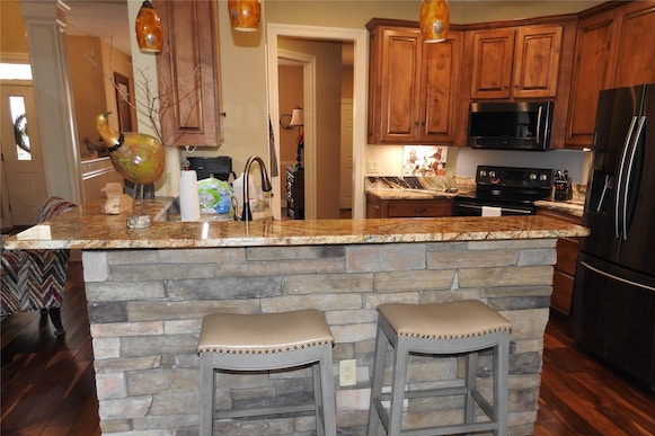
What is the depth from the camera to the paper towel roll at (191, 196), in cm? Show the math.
Opposite edges: (186, 170), (191, 221)
Real span parallel to the image plane: about 24.3 cm
Span in the image = sqrt((191 - 186)^2 + (221 - 170)^2) = 51 px
Focal length: about 500 px
Distance = focal length * real span / span in the image = 500 * 24.3 / 51 = 238.2 cm
